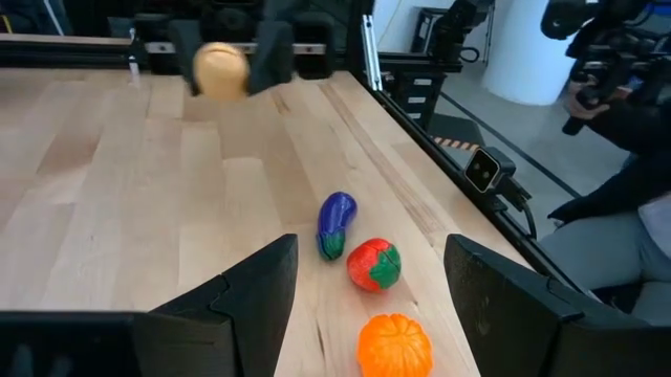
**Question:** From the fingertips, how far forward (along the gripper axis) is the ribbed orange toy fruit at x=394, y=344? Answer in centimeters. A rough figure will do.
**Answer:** 8 cm.

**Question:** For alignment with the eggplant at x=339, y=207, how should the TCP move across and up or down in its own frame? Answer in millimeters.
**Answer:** Left 10 mm, down 71 mm.

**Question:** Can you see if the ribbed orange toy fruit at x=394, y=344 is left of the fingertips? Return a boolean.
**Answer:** False

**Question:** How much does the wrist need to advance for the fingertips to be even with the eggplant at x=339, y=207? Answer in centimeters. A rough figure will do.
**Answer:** 21 cm.

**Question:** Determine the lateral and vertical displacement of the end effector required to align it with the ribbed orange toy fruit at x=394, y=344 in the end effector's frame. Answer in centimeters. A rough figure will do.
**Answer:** Right 3 cm, down 11 cm.

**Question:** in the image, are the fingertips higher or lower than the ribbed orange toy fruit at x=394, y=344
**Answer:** Higher.

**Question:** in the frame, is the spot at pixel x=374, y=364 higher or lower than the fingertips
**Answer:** Lower.

